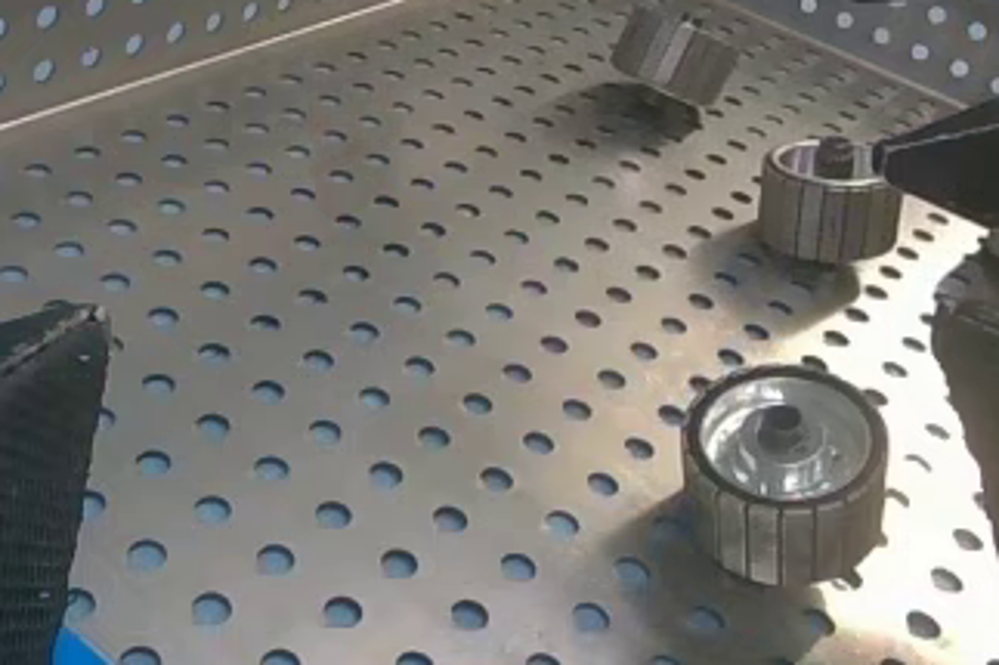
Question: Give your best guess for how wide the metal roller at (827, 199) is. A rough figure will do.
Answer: roughly 3 centimetres

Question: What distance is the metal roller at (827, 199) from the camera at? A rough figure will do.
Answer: roughly 30 centimetres

